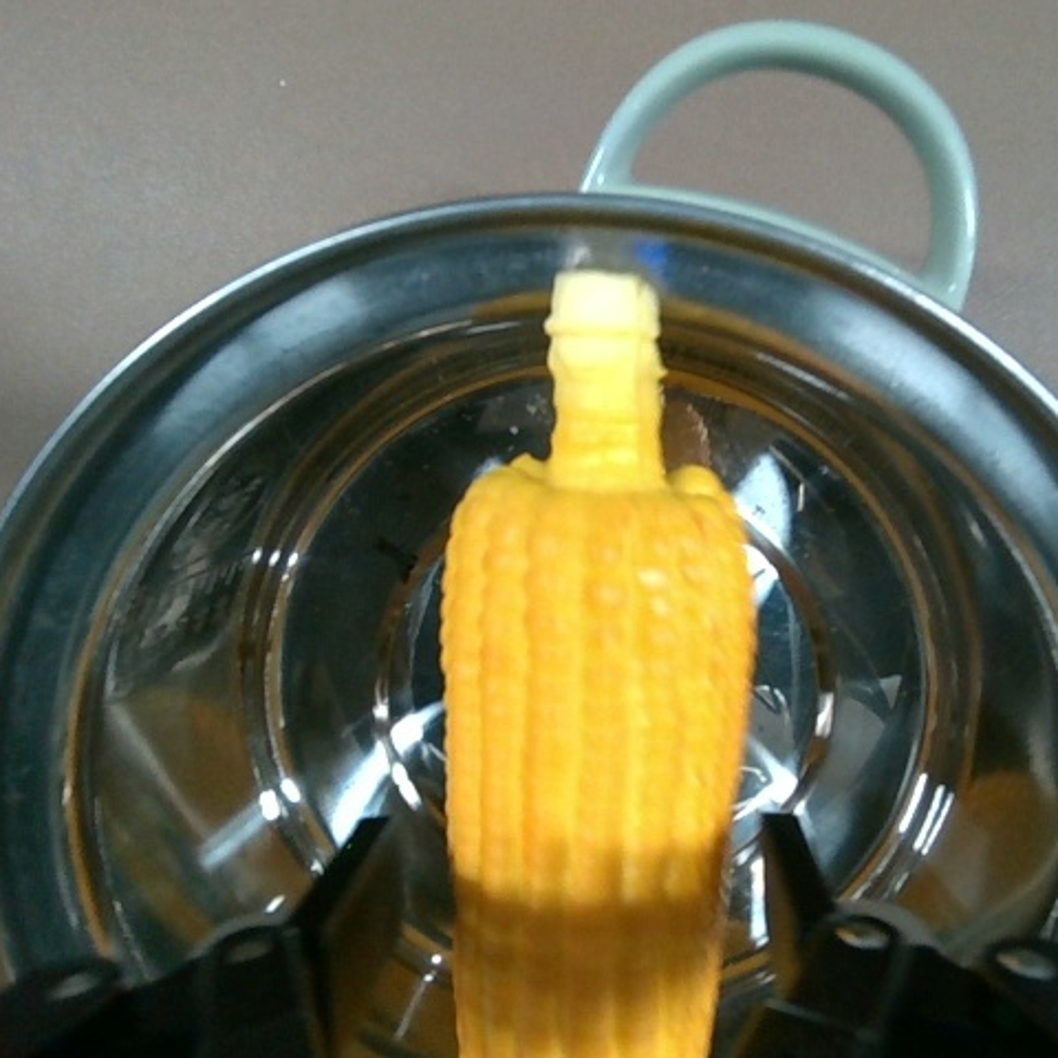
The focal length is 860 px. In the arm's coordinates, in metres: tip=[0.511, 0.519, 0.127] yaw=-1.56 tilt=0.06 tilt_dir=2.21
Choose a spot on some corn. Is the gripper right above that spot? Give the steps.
Corn: pixel (594, 730)
Where the gripper would land: (581, 842)
Gap right in the picture ≈ 0.004 m
Gap up in the picture ≈ 0.028 m
Picture right, in the arm's axes = (cos(yaw), sin(yaw)) = (cos(-1.56), sin(-1.56)) = (0.011, -1.000)
Picture up, in the arm's axes = (-sin(yaw), cos(yaw)) = (1.000, 0.011)
Move = gap right * picture right + gap up * picture up = 0.004 * (0.011, -1.000) + 0.028 * (1.000, 0.011) = (0.028, -0.004) m
Goal = tip + move = (0.511, 0.519) + (0.028, -0.004) = (0.539, 0.515) m
Length of the move = sqrt(0.028^2 + (-0.004)^2) = 0.028 m
Lined up (within 0.02 m)? 0.028 >= 0.02, so no
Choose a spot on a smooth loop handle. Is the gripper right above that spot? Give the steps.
Smooth loop handle: pixel (790, 122)
Where the gripper would land: (581, 842)
Gap right in the picture ≈ 0.054 m
Gap up in the picture ≈ 0.167 m
Picture right, in the arm's axes = (cos(yaw), sin(yaw)) = (cos(-1.56), sin(-1.56)) = (0.011, -1.000)
Picture up, in the arm's axes = (-sin(yaw), cos(yaw)) = (1.000, 0.011)
Move = gap right * picture right + gap up * picture up = 0.054 * (0.011, -1.000) + 0.167 * (1.000, 0.011) = (0.168, -0.052) m
Goal = tip + move = (0.511, 0.519) + (0.168, -0.052) = (0.679, 0.467) m
Length of the move = sqrt(0.168^2 + (-0.052)^2) = 0.176 m
Lined up (within 0.02 m)? 0.176 >= 0.02, so no
